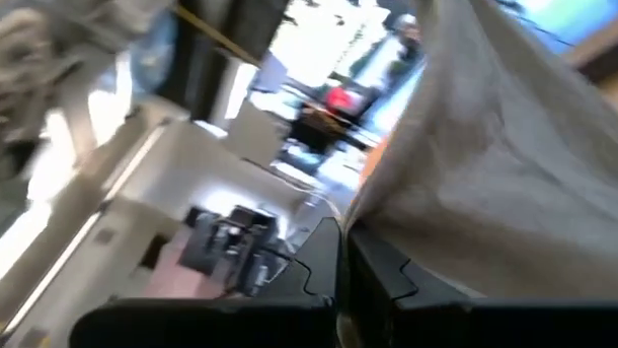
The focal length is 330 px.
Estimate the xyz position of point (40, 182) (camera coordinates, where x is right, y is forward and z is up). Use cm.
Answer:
(-275.3, 335.0, -8.3)

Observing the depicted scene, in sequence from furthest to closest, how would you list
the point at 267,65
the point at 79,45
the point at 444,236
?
1. the point at 267,65
2. the point at 79,45
3. the point at 444,236

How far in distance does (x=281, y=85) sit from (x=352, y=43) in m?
0.963

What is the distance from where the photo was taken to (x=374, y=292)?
0.070 metres

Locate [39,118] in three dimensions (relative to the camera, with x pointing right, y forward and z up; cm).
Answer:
(-244.7, 296.7, 50.5)

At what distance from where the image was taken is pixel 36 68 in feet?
8.853

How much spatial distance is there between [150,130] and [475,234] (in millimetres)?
4920

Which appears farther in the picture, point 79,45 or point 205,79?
point 205,79

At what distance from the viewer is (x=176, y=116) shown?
182.73 inches

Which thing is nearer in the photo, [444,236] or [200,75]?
[444,236]

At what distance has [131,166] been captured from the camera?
13.970ft

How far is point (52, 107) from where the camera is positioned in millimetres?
3026

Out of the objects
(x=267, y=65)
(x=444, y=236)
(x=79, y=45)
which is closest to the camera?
(x=444, y=236)

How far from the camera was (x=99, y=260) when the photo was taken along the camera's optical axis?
3953 millimetres

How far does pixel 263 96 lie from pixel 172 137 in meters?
1.588

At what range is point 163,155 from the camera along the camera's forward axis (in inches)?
175.88

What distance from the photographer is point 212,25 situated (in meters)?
3.745

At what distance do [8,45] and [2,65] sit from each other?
0.545 feet

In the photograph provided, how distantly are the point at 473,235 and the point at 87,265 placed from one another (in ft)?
15.629

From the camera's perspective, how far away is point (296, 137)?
120.10 inches

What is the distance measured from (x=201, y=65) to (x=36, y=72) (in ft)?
5.656

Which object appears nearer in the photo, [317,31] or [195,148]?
[317,31]

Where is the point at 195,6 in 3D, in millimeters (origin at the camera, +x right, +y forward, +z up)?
(-1273, 3656, 1867)
